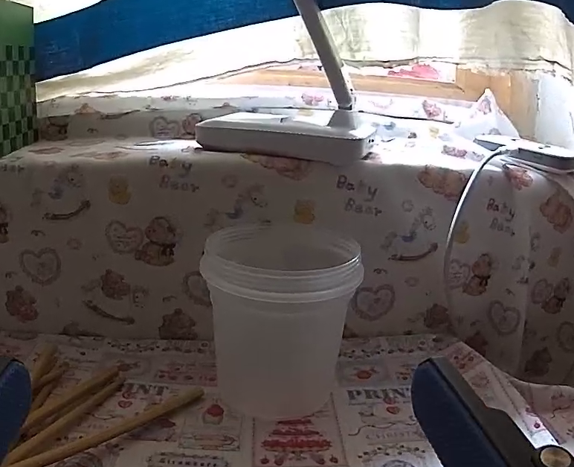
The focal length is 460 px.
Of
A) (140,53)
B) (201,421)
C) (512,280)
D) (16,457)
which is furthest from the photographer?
(140,53)

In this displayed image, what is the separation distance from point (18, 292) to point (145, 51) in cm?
24.3

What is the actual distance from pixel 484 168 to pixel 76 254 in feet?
1.07

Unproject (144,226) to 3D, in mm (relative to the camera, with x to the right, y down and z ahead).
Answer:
(-102, -5, 317)

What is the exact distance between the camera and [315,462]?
0.23m

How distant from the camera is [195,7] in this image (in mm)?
376

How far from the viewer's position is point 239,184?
317 millimetres

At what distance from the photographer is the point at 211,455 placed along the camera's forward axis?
234 millimetres

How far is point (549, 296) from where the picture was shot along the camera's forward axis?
0.39 meters

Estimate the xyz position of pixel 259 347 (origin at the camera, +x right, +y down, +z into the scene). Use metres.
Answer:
(-0.014, 0.064, 0.253)

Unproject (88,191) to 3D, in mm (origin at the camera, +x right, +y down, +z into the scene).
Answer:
(-141, -30, 303)

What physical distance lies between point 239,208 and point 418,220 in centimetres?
13.6

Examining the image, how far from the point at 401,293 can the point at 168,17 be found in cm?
31.6

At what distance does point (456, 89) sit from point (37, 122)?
0.45 metres

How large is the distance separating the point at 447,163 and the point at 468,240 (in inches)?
2.54

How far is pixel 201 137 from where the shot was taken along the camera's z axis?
13.30 inches

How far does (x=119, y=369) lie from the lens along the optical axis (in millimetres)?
299

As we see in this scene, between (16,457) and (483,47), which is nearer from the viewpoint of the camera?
(16,457)

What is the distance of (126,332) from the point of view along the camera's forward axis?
343 millimetres

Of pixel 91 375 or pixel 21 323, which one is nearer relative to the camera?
pixel 91 375

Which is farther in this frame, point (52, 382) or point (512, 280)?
point (512, 280)

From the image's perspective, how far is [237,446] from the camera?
0.24 meters

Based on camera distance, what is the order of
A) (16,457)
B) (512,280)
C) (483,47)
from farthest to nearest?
(512,280) > (483,47) > (16,457)
